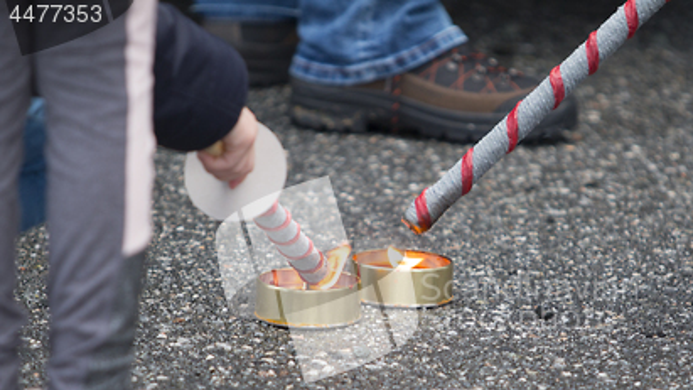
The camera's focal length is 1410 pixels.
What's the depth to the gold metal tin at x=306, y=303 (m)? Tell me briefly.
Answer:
I'd estimate 1.43m.
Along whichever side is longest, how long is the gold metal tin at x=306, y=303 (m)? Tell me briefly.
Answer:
Roughly 0.11m.
